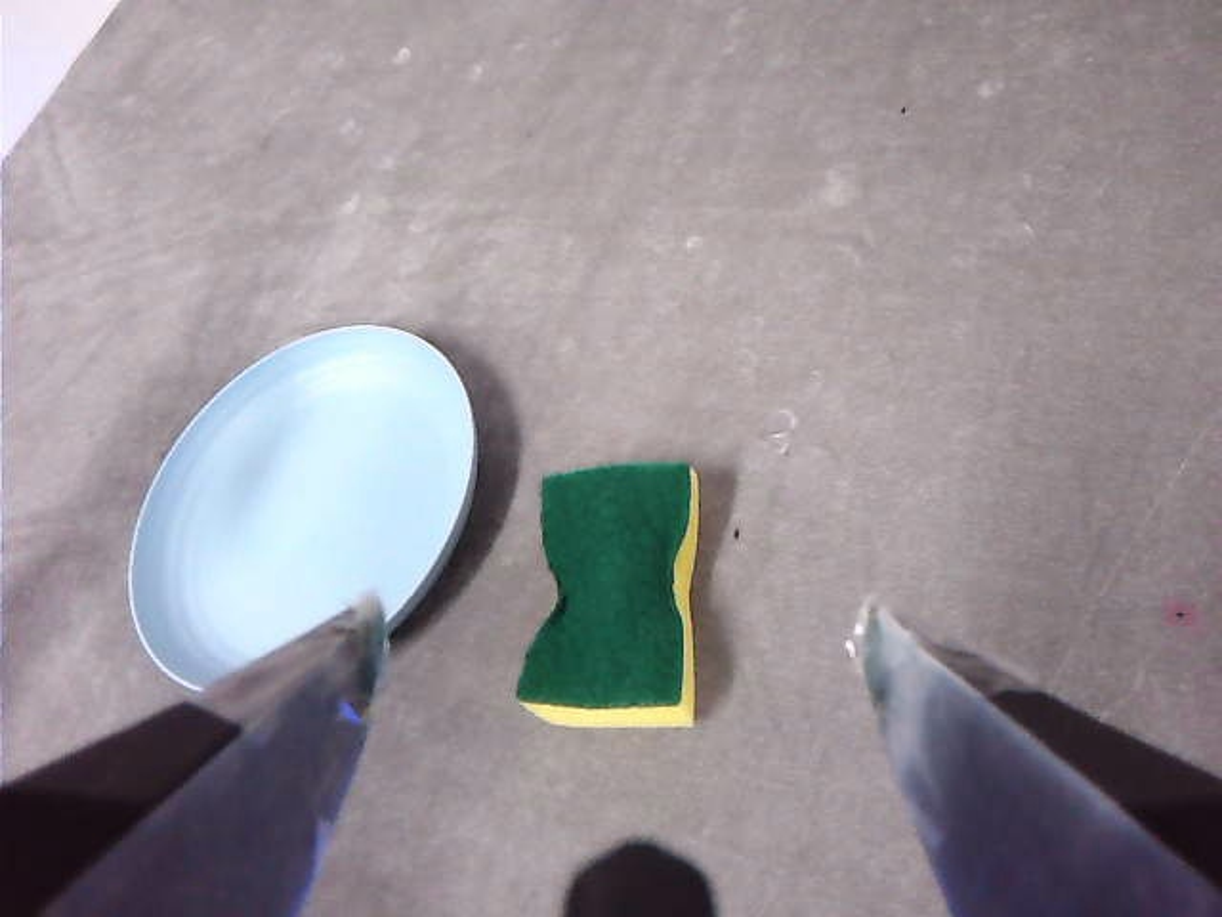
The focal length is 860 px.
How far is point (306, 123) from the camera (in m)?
0.637
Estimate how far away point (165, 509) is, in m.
0.456
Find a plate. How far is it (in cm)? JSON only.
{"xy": [316, 486], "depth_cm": 45.4}
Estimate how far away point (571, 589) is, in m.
0.346
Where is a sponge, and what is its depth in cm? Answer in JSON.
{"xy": [613, 654], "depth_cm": 32.2}
